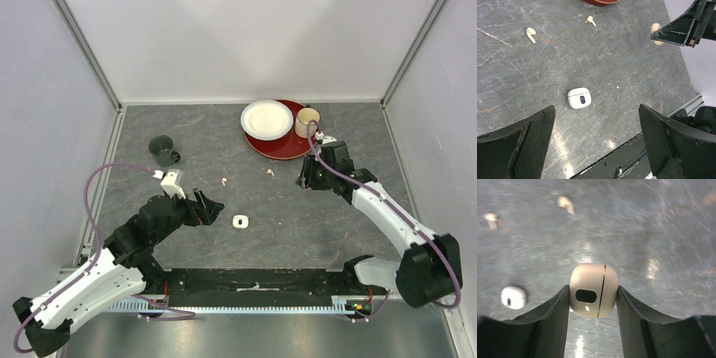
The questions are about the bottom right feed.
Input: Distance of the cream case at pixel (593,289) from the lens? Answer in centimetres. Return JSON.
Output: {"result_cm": 12.6}
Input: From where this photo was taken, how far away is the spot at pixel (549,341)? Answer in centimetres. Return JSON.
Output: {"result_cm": 7.6}
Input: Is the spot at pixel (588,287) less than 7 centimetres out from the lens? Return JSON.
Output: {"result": false}
